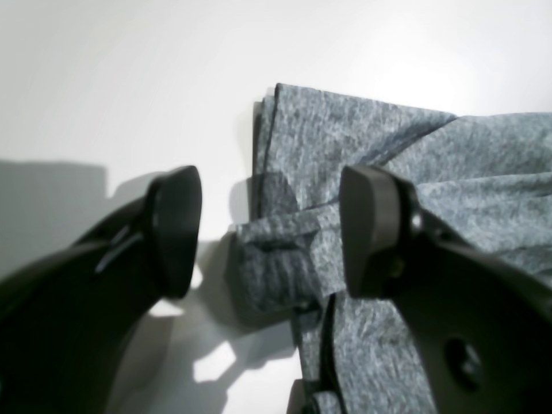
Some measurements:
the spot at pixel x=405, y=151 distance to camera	0.18 m
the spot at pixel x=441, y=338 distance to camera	0.07 m
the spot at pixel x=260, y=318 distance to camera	0.16 m
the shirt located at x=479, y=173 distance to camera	0.20 m
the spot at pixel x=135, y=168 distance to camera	0.14 m
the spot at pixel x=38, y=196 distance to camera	0.13 m
